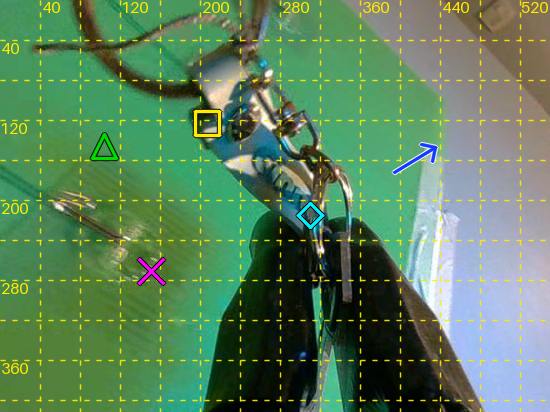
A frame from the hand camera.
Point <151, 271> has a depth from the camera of 13.0 centimeters.
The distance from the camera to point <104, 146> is 13.6 centimeters.
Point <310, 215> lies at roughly 8.2 centimeters from the camera.
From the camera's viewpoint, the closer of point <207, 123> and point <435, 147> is point <207, 123>.
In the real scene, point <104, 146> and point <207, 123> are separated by 7.8 centimeters, point to point.
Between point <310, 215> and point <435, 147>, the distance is 25.5 centimeters.
